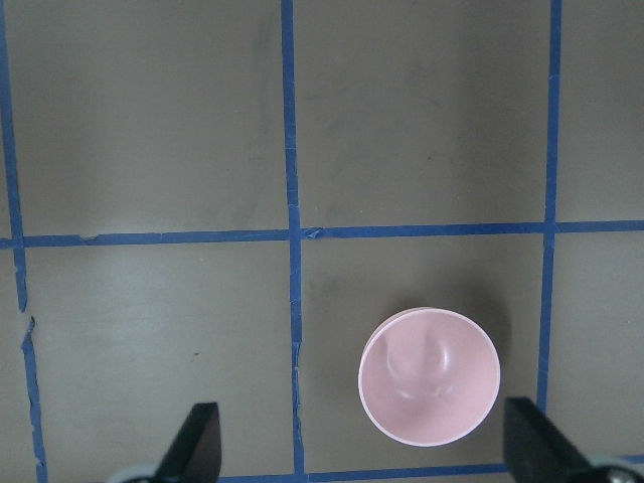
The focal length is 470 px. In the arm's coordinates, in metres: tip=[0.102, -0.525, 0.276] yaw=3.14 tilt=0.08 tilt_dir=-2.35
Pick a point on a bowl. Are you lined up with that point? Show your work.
Bowl: at (430, 377)
Going straight down, the gripper lands at: (324, 292)
Gap right in the picture ~ 0.097 m
Gap up in the picture ~ -0.084 m
Picture right, in the arm's axes = (cos(yaw), sin(yaw)) = (cos(3.14), sin(3.14)) = (-1.000, 0.002)
Picture up, in the arm's axes = (-sin(yaw), cos(yaw)) = (-0.002, -1.000)
Move = gap right * picture right + gap up * picture up = 0.097 * (-1.000, 0.002) + (-0.084) * (-0.002, -1.000) = (-0.097, 0.084) m
Goal = tip + move = (0.102, -0.525) + (-0.097, 0.084) = (0.005, -0.441) m
Length of the move = sqrt((-0.097)**2 + 0.084**2) = 0.128 m
Lined up (within 0.02 m)? 0.128 >= 0.02, so no
